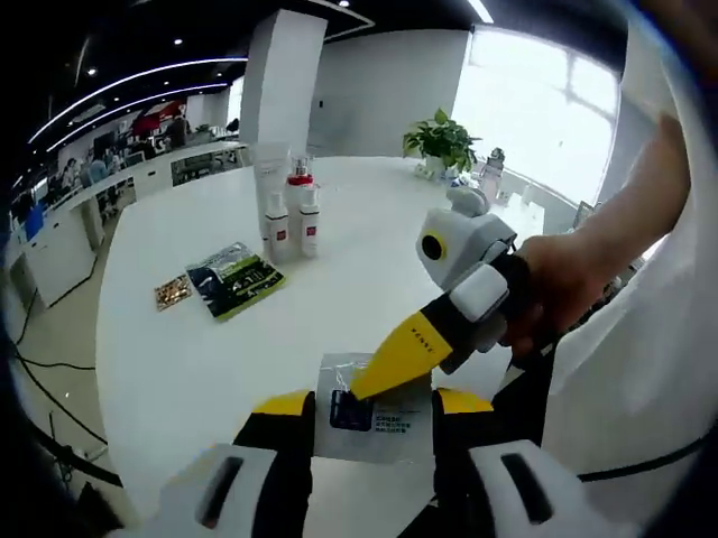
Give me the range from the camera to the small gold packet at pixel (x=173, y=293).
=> 26 cm
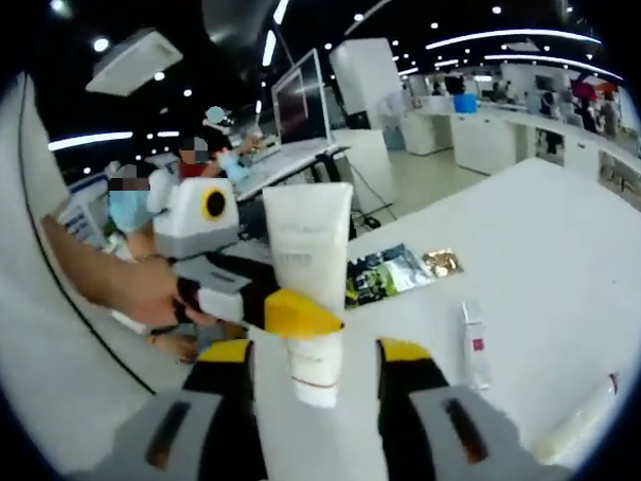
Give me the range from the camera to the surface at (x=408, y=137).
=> 322 cm
